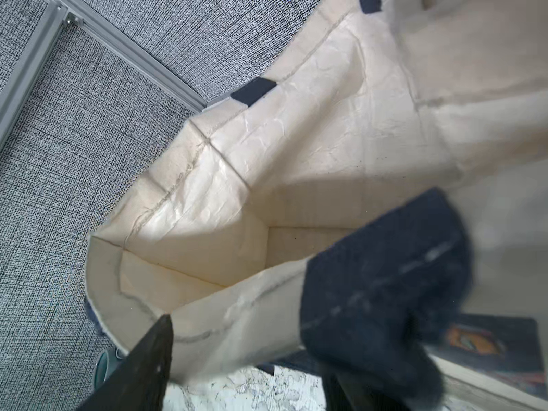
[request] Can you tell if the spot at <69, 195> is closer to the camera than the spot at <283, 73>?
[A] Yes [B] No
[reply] B
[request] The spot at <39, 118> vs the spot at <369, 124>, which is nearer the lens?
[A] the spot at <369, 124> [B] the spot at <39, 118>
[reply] A
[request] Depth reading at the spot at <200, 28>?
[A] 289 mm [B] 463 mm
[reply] B
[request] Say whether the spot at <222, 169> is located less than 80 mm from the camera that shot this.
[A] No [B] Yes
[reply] A
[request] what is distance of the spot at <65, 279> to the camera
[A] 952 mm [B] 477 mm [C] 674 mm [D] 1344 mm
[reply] B
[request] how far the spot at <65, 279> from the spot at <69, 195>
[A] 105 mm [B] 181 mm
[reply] B
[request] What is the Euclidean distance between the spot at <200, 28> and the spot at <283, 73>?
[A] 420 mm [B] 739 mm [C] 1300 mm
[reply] A
